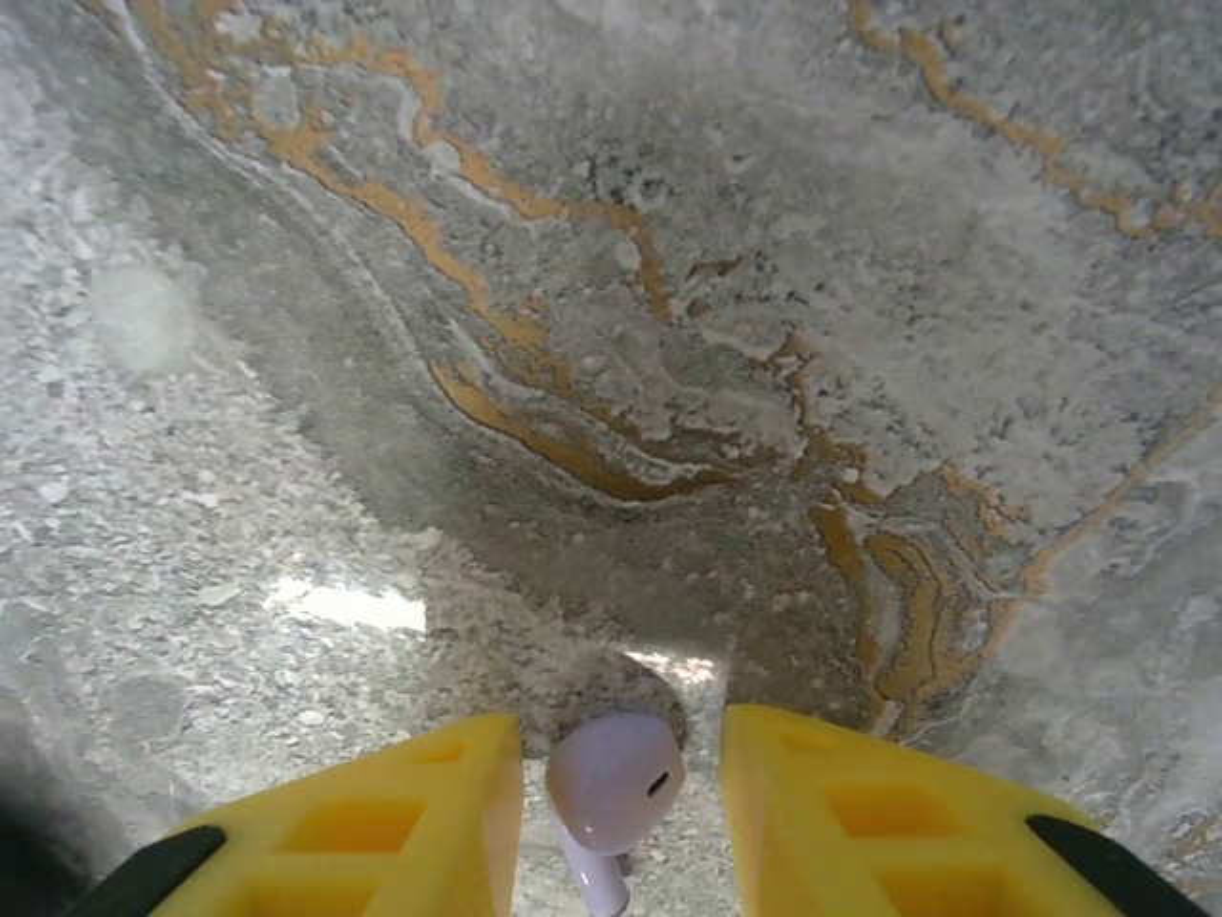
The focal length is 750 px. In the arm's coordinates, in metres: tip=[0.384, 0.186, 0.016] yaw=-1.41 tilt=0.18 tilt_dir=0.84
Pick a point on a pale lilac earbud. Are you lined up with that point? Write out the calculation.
Pale lilac earbud: at (617, 772)
Where the gripper would land: (621, 741)
Error right in the image ≈ 0.000 m
Error up in the image ≈ 0.000 m
Image right, in the arm's axes = (cos(yaw), sin(yaw)) = (cos(-1.41), sin(-1.41)) = (0.160, -0.987)
Image up, in the arm's axes = (-sin(yaw), cos(yaw)) = (0.987, 0.160)
Move = error right * image right + error up * image up = 0.000 * (0.160, -0.987) + 0.000 * (0.987, 0.160) = (0.000, 0.000) m
Goal = tip + move = (0.384, 0.186) + (0.000, 0.000) = (0.384, 0.186) m
Distance to move = sqrt(0.000^2 + 0.000^2) = 0.000 m
Lined up (within 0.02 m)? 0.000 < 0.02, so yes
